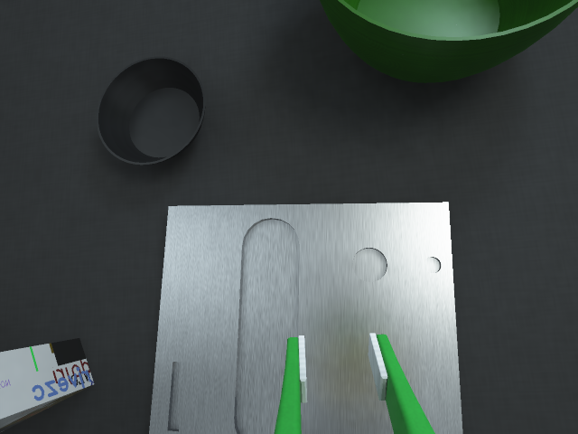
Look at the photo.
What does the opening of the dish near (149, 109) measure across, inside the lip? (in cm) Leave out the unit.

9

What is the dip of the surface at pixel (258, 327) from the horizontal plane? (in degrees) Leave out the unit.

0

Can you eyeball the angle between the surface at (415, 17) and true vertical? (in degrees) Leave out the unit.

90

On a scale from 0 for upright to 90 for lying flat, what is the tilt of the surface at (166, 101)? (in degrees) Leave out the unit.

90

